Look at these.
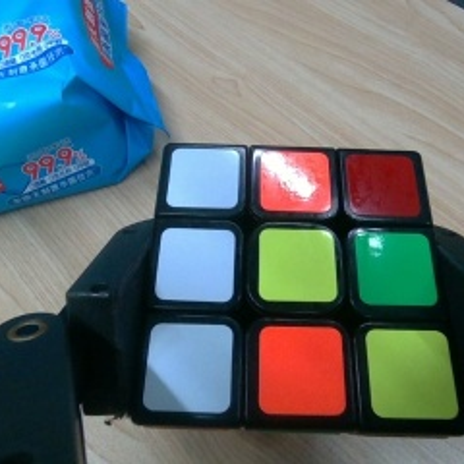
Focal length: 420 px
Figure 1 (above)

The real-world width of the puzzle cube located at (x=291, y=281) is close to 0.048 m.
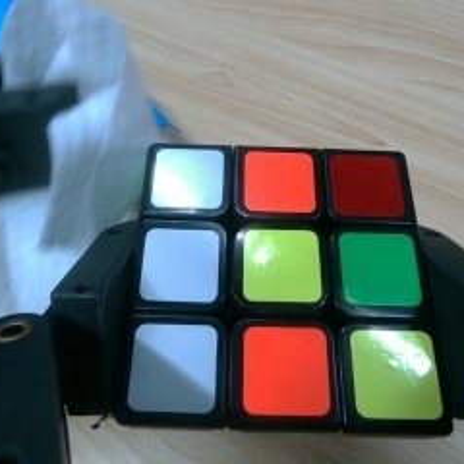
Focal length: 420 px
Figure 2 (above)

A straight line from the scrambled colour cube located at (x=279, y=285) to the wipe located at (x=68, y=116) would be 0.060 m long.
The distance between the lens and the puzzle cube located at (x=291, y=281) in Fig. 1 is 0.067 m.
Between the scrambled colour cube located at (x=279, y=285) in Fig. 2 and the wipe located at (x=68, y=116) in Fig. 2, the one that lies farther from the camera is the wipe.
